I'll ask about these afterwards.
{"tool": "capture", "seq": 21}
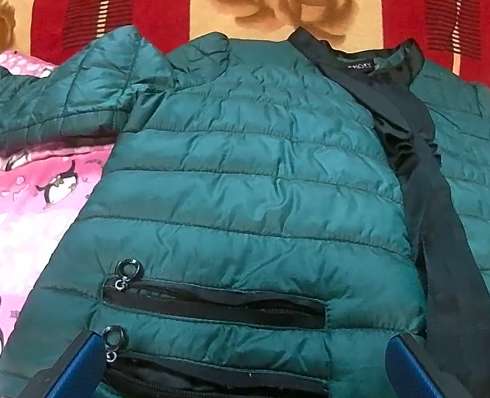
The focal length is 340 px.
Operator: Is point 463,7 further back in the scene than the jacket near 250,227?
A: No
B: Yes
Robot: B
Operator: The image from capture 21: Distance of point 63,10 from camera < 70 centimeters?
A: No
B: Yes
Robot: B
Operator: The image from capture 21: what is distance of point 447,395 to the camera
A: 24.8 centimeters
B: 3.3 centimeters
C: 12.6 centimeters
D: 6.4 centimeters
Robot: D
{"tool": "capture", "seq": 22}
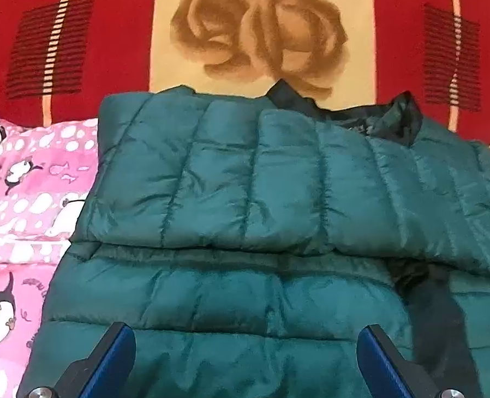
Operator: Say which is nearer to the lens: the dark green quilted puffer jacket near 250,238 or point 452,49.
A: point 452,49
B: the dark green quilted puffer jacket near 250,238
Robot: B
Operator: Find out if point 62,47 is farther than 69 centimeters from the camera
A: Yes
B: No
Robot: B
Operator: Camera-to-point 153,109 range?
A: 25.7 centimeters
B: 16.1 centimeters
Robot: A
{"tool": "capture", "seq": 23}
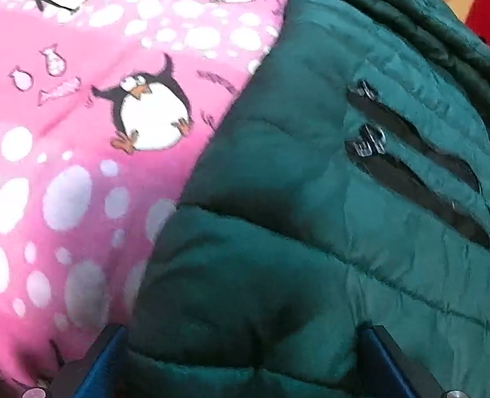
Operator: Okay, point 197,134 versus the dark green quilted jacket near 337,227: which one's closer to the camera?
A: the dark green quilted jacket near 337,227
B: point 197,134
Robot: A
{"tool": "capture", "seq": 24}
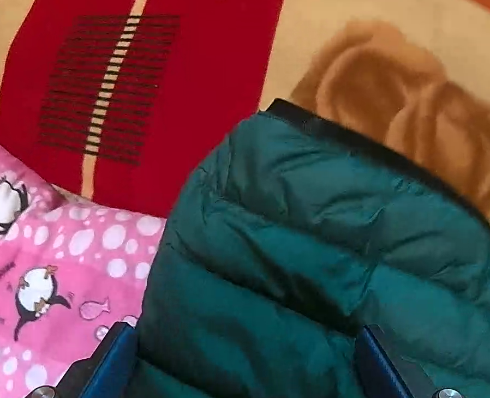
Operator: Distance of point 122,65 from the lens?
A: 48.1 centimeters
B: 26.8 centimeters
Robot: B
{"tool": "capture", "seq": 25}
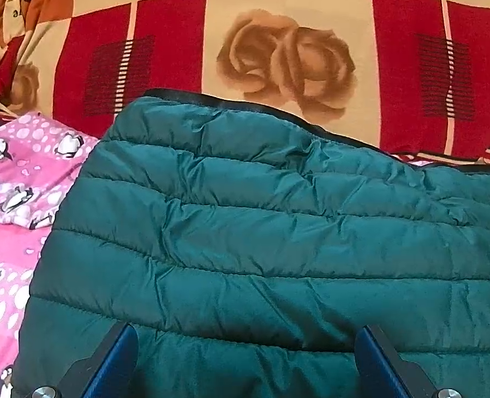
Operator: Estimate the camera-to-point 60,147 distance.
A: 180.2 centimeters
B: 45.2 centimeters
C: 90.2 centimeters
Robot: B
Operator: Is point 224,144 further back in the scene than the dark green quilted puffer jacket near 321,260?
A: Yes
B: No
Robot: A
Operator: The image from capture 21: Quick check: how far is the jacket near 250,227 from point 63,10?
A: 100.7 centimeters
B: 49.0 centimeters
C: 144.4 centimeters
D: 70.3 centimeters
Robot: B
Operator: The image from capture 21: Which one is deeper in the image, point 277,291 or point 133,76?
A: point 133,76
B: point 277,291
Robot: A
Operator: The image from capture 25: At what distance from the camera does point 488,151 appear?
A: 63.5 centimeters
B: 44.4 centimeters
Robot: B
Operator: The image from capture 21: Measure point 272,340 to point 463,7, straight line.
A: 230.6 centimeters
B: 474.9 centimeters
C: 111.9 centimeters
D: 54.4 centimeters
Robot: D
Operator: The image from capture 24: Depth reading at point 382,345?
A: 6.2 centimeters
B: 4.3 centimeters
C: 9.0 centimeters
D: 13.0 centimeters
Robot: C
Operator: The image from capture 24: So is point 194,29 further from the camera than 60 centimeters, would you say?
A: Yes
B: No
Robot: B
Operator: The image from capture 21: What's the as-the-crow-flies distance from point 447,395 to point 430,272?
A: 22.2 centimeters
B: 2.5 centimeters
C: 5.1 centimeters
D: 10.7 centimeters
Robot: D
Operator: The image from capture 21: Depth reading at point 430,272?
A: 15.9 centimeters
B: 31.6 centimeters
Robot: A
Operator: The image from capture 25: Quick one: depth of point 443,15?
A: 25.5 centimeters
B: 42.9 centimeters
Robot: B
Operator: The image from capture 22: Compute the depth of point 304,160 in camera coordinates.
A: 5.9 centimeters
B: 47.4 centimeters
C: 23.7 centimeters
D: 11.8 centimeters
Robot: C
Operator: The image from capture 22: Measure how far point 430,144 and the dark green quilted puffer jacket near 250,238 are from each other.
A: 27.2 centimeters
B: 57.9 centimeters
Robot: A
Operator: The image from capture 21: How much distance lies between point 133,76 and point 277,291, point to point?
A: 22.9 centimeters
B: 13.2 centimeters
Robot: A
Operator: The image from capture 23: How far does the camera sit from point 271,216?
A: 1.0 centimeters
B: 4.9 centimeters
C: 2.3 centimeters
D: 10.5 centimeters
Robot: D
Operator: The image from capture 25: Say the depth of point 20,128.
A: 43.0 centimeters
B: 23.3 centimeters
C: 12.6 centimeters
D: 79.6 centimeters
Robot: A
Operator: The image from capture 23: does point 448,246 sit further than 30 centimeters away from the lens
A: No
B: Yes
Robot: A
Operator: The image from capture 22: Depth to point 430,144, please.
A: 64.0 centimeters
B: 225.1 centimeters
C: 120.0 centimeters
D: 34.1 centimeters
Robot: D
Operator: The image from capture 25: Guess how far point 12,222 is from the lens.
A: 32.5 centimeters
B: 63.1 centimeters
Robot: A
